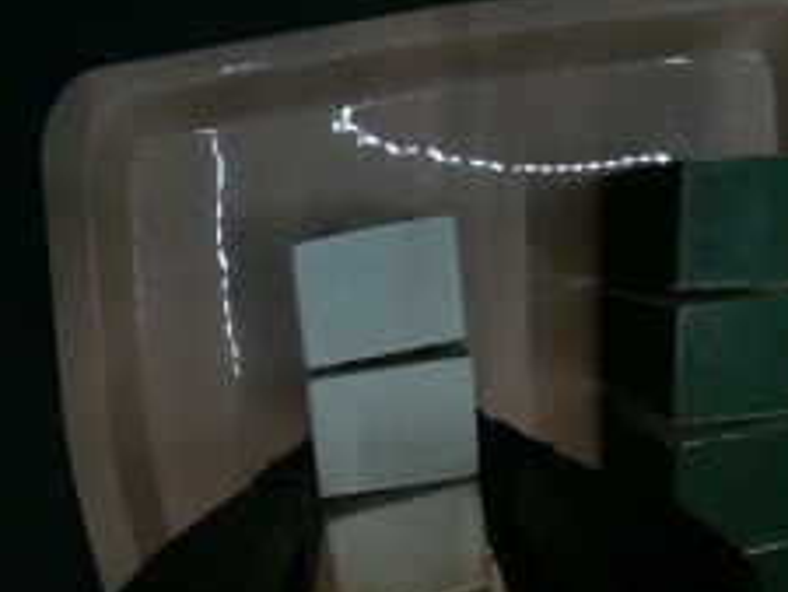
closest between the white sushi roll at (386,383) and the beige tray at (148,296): the white sushi roll
